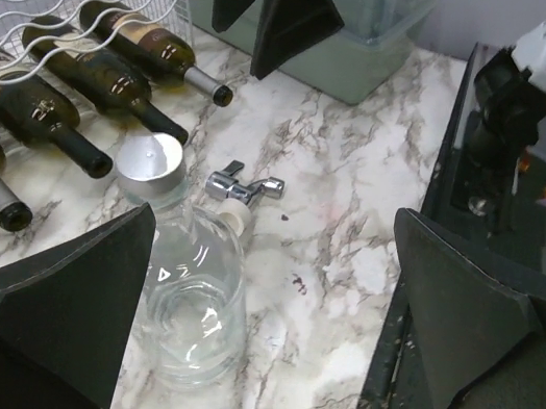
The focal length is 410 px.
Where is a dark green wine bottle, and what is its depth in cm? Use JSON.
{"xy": [116, 87], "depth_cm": 50.3}
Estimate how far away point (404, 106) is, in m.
0.626
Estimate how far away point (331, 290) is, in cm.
41.5
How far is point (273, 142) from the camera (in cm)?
55.2
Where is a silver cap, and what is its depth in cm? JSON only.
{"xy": [150, 167], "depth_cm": 19.3}
